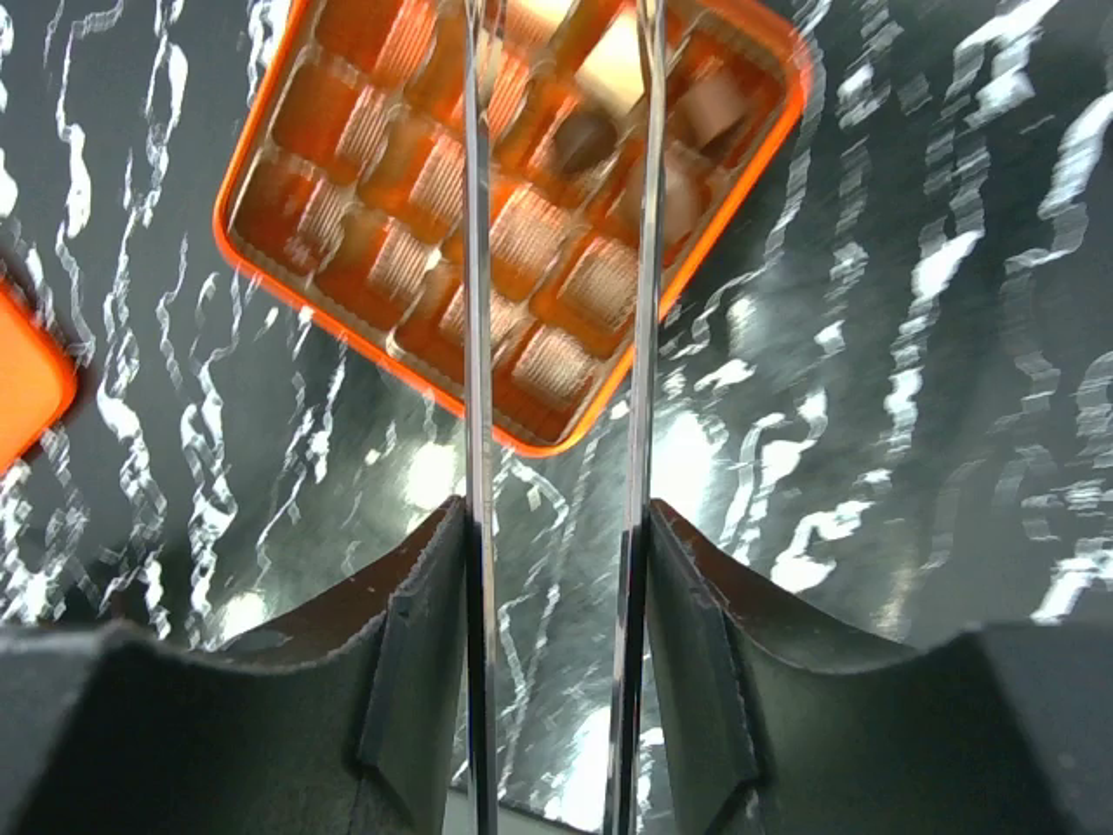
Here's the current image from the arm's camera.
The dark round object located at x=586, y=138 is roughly 3 cm across.
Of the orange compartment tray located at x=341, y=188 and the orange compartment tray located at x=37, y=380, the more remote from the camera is the orange compartment tray located at x=37, y=380.
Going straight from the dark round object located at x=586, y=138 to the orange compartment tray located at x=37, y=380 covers 34 cm.
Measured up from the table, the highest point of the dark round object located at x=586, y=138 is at 2 cm.
